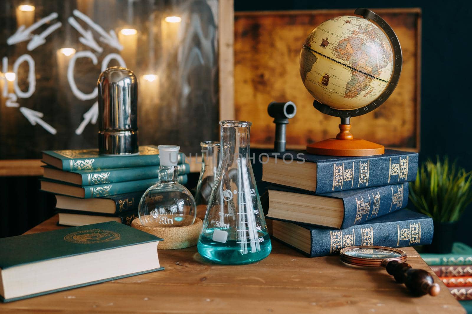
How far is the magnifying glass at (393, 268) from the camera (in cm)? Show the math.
Opposite edges: (342, 248), (438, 294)
Real size ~ 17.5 cm
Apparent size = sqrt((438 - 342)**2 + (294 - 248)**2) = 106 px
Focal length ~ 420 px
Depth = focal length * real size / apparent size = 420 * 17.5 / 106 = 69.3 cm
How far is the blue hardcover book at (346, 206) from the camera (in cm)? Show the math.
Opposite edges: (267, 210), (407, 204)
Real size ~ 26.1 cm
Apparent size = sqrt((407 - 267)**2 + (210 - 204)**2) = 140 px
Depth = focal length * real size / apparent size = 420 * 26.1 / 140 = 78.3 cm
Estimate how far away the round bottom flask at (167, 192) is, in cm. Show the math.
Opposite edges: (167, 144), (167, 227)
Real size ~ 16.1 cm
Apparent size = 227 - 144 = 83 px
Depth = focal length * real size / apparent size = 420 * 16.1 / 83 = 81.5 cm
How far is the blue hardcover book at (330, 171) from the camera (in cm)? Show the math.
Opposite edges: (262, 172), (417, 169)
Real size ~ 29.8 cm
Apparent size = sqrt((417 - 262)**2 + (172 - 169)**2) = 155 px
Depth = focal length * real size / apparent size = 420 * 29.8 / 155 = 80.7 cm
